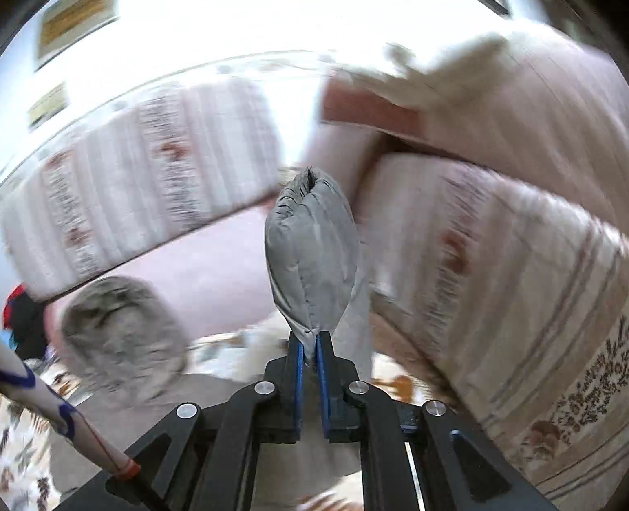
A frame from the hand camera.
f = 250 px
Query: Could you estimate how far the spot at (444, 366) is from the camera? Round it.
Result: 31 centimeters, roughly.
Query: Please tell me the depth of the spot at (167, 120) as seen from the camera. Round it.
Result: The camera is 39 centimeters from the spot at (167, 120).
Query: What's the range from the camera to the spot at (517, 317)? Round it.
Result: Looks like 19 centimeters.
